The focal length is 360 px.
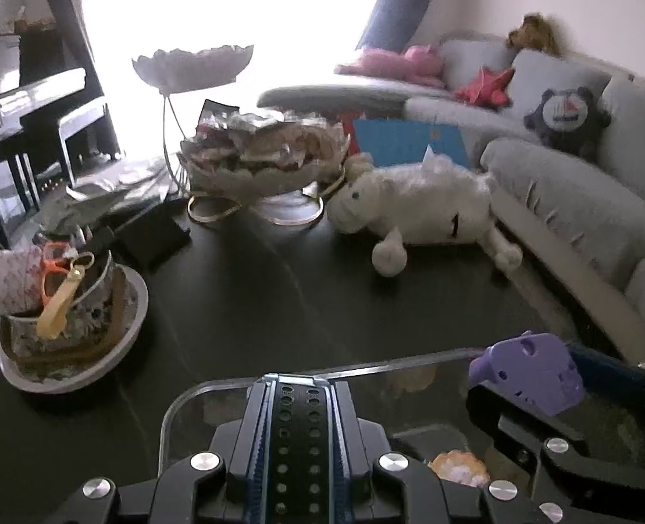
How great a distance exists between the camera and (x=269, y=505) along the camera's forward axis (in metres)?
0.07

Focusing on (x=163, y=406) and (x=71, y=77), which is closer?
(x=163, y=406)

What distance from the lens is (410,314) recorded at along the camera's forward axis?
402 millimetres

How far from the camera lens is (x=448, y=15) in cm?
214.8

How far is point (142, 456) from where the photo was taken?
0.791 ft

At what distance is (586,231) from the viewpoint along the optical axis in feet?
2.46

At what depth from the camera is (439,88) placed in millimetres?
2061

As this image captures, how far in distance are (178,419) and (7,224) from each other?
2145 mm

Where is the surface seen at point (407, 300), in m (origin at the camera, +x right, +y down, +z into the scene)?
(0.102, 0.045, 0.420)

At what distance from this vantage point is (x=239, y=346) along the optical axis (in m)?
0.35

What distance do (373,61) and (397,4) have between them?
25.80 inches

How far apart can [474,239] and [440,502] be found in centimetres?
51.8

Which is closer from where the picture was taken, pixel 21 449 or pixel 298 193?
pixel 21 449

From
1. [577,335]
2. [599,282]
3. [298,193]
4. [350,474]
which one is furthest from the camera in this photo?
[577,335]

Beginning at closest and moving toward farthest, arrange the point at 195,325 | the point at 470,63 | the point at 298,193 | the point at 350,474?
the point at 350,474 < the point at 195,325 < the point at 298,193 < the point at 470,63

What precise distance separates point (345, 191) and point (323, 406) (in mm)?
425

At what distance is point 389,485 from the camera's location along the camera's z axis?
0.225ft

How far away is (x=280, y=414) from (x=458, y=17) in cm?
304.1

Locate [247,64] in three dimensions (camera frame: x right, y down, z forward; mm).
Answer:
(-107, -301, 475)

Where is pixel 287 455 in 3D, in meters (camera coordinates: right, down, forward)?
(-0.009, 0.052, 0.086)

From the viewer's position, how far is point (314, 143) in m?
0.53

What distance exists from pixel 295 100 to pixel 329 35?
0.97 metres

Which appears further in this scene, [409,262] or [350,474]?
[409,262]
